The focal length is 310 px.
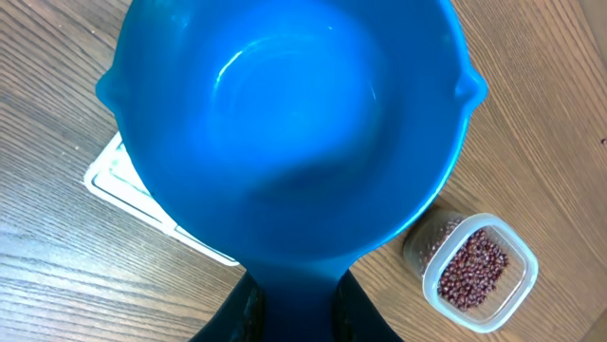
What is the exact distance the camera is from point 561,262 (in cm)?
52.3

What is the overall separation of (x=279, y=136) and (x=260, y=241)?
0.047m

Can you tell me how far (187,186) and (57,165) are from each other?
21.2cm

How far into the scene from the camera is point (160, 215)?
0.259m

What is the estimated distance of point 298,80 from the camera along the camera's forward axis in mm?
120

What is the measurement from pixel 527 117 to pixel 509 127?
32 mm

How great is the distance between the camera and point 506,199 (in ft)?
1.405

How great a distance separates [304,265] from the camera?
7.7 centimetres

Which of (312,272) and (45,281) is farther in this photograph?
(45,281)

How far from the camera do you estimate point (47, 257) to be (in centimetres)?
25.3

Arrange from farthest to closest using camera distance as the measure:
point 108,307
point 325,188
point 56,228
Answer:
point 108,307, point 56,228, point 325,188

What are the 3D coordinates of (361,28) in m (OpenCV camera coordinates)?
(0.020, -0.051, 0.109)

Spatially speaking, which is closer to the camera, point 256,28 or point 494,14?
point 256,28

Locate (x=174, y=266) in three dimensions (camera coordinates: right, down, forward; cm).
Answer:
(-12.4, 9.0, 29.2)

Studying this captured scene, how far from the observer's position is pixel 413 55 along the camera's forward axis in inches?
3.68

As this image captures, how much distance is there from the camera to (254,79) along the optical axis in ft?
0.392

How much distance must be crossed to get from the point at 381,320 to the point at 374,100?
0.257 ft
